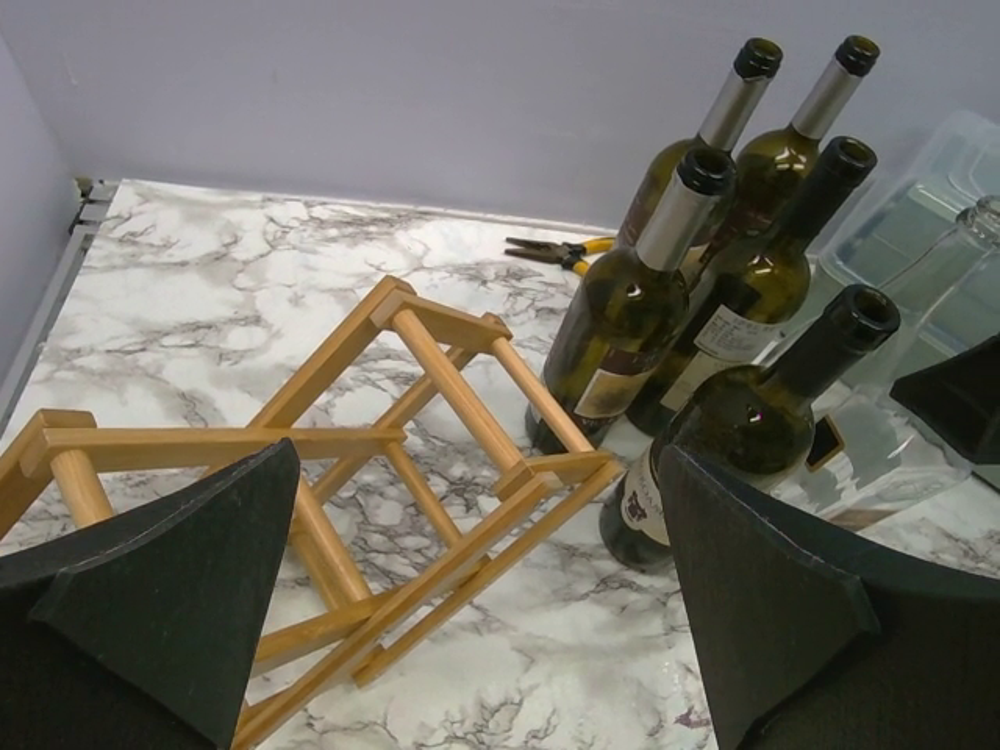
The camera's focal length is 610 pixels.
Prompt: Along the approach vector, what's the offset from the TCP to the wine bottle at column 755, row 285?
Response: ~23.6 cm

Prompt: what's the side-to-side gap from the fingers to the black cap at column 758, row 61
Response: 17.4 cm right

Prompt: How big is the sideways gap from the hand to the wine bottle at column 755, row 285, and which way?
Response: 17.7 cm right

Prompt: How far should the end effector advance along its axis to be level with the black cap at column 758, row 61?
Response: ~33.8 cm

